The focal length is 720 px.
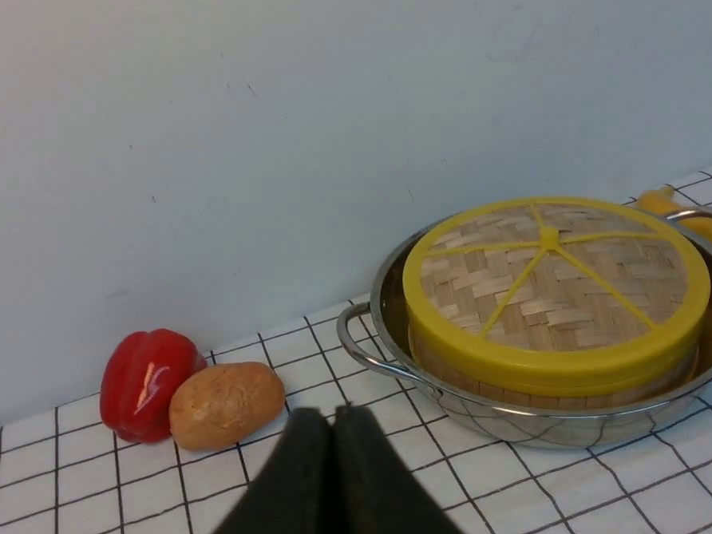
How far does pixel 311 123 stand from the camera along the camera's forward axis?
611 millimetres

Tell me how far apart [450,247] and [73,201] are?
0.300 metres

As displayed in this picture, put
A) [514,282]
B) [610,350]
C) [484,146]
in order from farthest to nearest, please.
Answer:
[484,146] → [514,282] → [610,350]

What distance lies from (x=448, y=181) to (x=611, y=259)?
0.691 feet

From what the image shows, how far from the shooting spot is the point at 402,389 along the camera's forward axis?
0.588m

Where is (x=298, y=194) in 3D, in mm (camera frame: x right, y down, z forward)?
(-52, -65, 640)

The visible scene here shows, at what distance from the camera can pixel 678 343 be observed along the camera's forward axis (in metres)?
0.482

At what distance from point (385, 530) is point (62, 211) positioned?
0.539 meters

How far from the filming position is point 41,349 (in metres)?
0.609

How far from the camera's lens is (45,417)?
611mm

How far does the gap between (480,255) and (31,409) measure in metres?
0.418

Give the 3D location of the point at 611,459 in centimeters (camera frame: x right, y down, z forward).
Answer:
(17.6, 13.3, 50.7)

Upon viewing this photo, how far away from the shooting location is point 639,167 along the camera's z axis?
799 mm

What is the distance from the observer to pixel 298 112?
60.1 centimetres

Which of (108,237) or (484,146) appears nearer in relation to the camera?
(108,237)

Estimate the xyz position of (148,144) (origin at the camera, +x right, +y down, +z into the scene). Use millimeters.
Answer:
(-164, -96, 562)

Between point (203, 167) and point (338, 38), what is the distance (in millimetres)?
150

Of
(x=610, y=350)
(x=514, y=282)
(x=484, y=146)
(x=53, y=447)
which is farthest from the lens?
(x=484, y=146)

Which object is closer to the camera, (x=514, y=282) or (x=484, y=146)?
(x=514, y=282)

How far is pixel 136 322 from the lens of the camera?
637 millimetres

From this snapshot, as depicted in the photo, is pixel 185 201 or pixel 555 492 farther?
pixel 185 201

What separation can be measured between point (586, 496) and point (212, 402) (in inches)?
10.51

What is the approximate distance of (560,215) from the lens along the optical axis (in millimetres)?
578
